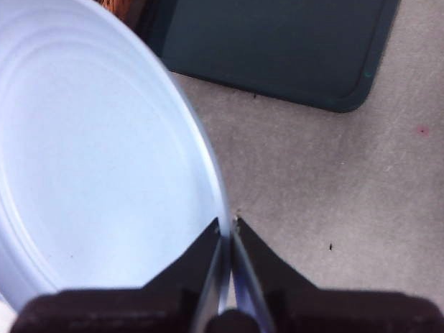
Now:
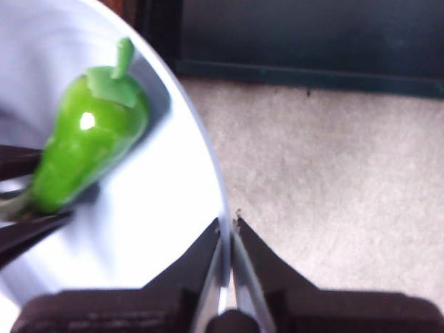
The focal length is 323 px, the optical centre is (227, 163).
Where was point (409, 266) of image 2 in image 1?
[302, 211]
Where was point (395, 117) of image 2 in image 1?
[304, 117]
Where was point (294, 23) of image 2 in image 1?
[252, 52]
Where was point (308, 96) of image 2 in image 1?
[254, 98]
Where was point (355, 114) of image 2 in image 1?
[281, 113]
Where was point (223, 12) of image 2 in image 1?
[205, 35]
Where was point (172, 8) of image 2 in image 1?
[168, 25]
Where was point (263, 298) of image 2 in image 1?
on the gripper
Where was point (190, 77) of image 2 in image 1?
[172, 72]
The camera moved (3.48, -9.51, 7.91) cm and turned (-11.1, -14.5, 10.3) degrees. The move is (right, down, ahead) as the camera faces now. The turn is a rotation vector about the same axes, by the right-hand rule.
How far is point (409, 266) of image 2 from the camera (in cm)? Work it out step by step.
Same point in image 1: (302, 211)
Lens distortion: small
With the camera's turn undone = (302, 211) rotated by (11.1, 14.5, -10.3) degrees = (397, 126)
Disparity in y = 126 − 266 = -140 px
Pixels from centre = 126 − 163 = -37 px
Depth = (focal length × move down − pixels from centre × move ahead) / disparity = (323 × (-9.51) − (-37) × 7.91) / (-140) = (-3071.73 − (-292.67)) / (-140) = -2779.06 / (-140) = 19.9 cm
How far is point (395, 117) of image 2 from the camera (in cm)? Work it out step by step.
Same point in image 1: (304, 117)
Lens distortion: small
With the camera's turn undone = (304, 117) rotated by (11.1, 14.5, -10.3) degrees = (388, 19)
Disparity in y = 19 − 117 = -98 px
Pixels from centre = 19 − 163 = -144 px
Depth = (focal length × move down − pixels from centre × move ahead) / disparity = (323 × (-9.51) − (-144) × 7.91) / (-98) = (-3071.73 − (-1139.04)) / (-98) = -1932.69 / (-98) = 19.7 cm
